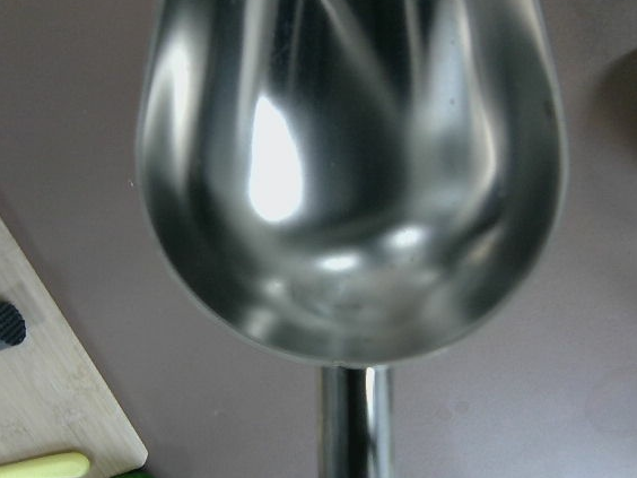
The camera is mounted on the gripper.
<question>Tell me which of the spot at column 43, row 442 and the spot at column 159, row 217 sits nearer to the lens. Reply in plain English.</question>
<answer>Going with the spot at column 159, row 217.</answer>
<question>Does the spot at column 547, row 214 lie beyond 0.1 m of the camera? (Y/N)</question>
<answer>Y</answer>
<question>Tell me how far into the scene the spot at column 230, row 398 sits, measured from the camera. Reply in plain English.</question>
<answer>0.407 m or so.</answer>
<question>For this image, determine the depth of the spot at column 232, row 19. Reply in plain English.</question>
<answer>I'd say 0.113 m.</answer>
<question>Of the spot at column 302, row 6 and the spot at column 14, row 437, which one is farther from the camera? Reply in plain English.</question>
<answer>The spot at column 14, row 437 is deeper.</answer>
<question>Now find how far the spot at column 232, row 19 is from the spot at column 14, row 437. Reply in plain English.</question>
<answer>Estimated: 0.393 m.</answer>
